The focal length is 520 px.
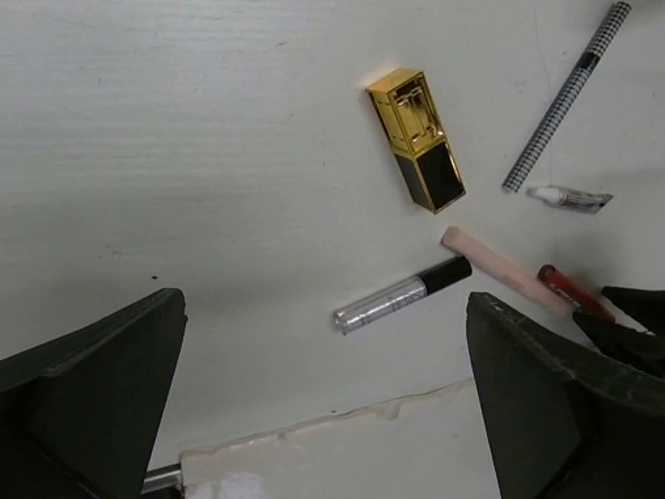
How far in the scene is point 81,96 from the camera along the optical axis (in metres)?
0.213

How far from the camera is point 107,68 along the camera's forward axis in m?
0.213

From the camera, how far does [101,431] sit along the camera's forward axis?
0.102 meters

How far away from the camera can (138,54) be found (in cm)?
21.5

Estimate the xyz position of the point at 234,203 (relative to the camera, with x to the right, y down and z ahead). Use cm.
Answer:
(-4.8, -2.3, 25.5)

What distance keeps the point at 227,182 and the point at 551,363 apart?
0.626ft

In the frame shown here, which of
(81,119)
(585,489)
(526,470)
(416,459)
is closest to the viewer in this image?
(585,489)

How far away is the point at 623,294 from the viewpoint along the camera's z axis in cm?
37.7

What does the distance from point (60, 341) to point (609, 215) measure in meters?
0.373

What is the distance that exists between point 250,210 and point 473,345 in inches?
5.89

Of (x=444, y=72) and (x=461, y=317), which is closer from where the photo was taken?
(x=444, y=72)

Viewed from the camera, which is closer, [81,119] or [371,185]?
[81,119]

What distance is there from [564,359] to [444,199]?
194 mm

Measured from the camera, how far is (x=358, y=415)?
0.336 m

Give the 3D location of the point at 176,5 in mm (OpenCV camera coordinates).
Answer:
(-66, -102, 215)

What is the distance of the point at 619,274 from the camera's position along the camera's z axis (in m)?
0.400

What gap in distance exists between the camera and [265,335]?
0.948 feet

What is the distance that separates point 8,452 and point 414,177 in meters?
0.230

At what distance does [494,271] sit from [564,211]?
0.226 feet

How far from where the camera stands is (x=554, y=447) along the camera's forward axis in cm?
8.7

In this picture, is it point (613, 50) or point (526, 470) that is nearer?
point (526, 470)

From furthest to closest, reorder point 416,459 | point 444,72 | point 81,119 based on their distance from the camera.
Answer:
1. point 416,459
2. point 444,72
3. point 81,119

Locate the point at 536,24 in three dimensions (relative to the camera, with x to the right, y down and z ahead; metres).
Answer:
(0.116, -0.129, 0.288)
